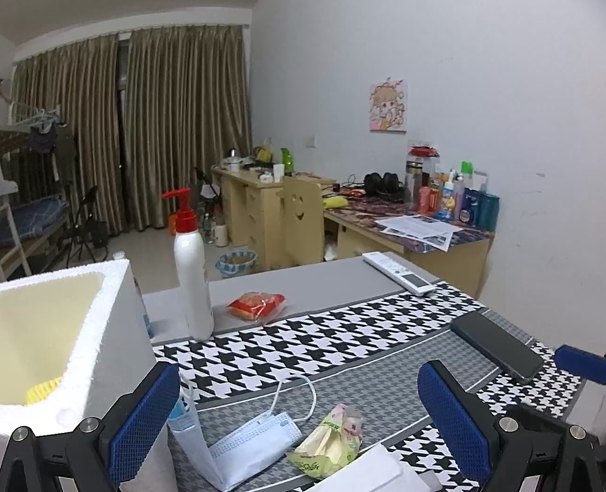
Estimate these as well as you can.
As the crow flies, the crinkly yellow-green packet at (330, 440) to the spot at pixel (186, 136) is 12.5 feet.
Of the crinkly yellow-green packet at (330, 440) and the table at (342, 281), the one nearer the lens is the crinkly yellow-green packet.
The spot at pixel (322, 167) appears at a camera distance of 7.2 feet.
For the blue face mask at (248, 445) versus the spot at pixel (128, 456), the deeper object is the blue face mask at (248, 445).
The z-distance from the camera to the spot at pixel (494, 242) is 3.4 feet.
